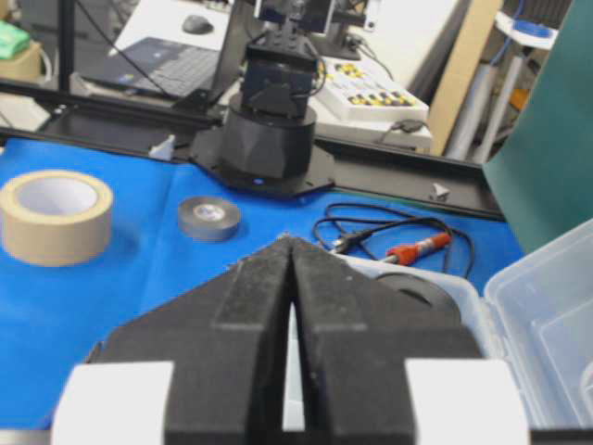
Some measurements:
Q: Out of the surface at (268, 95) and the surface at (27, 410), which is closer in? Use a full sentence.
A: Between the surface at (268, 95) and the surface at (27, 410), the one more in the foreground is the surface at (27, 410).
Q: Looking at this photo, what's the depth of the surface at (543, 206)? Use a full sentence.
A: From the lens, the surface at (543, 206) is about 75 centimetres away.
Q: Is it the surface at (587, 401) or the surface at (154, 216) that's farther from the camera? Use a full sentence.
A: In this photo, of the surface at (587, 401) and the surface at (154, 216), the more distant one is the surface at (154, 216).
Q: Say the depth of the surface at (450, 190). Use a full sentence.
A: In camera coordinates, the surface at (450, 190) has a depth of 88 centimetres.
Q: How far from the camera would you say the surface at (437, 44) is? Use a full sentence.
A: The distance from the camera to the surface at (437, 44) is 179 centimetres.
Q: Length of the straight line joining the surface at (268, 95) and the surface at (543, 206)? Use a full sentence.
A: The distance from the surface at (268, 95) to the surface at (543, 206) is 37 centimetres.
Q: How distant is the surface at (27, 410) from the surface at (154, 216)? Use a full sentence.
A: The Euclidean distance from the surface at (154, 216) to the surface at (27, 410) measures 28 centimetres.
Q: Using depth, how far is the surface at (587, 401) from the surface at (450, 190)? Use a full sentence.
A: As the crow flies, the surface at (587, 401) to the surface at (450, 190) is 44 centimetres.
